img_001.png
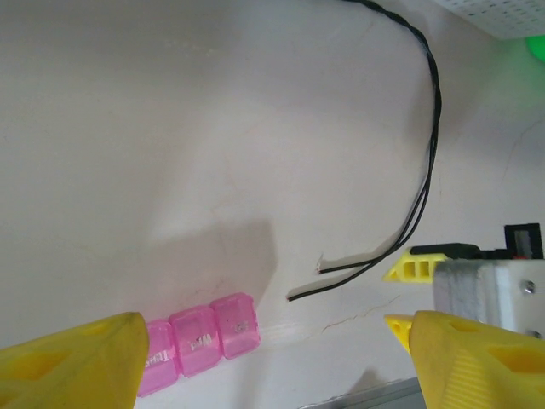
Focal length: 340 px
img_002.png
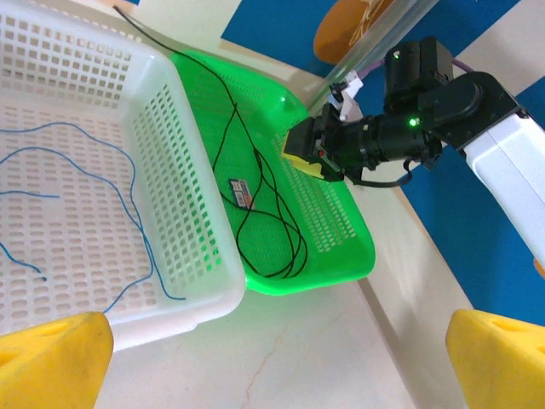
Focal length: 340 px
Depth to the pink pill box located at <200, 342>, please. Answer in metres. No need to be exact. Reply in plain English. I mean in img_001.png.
0.22 metres, roughly.
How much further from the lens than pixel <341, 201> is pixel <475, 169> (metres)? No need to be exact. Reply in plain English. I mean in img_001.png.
By about 0.10 metres.
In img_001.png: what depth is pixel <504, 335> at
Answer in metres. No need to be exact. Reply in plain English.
About 0.07 metres from the camera.
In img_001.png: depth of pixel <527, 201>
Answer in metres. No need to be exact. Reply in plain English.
0.45 metres from the camera.
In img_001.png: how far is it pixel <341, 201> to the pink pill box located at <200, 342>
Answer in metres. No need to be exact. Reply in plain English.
roughly 0.16 metres
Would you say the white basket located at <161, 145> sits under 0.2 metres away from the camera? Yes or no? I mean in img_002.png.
No.
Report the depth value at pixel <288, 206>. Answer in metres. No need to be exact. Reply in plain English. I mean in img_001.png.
Close to 0.27 metres.
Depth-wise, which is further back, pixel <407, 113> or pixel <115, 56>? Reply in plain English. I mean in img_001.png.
Pixel <407, 113> lies farther out.
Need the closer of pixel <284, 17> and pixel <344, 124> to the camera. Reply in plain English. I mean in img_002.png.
Pixel <344, 124>, by the look of it.
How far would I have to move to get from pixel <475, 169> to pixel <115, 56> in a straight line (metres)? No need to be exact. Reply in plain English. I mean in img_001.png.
The distance is about 0.39 metres.
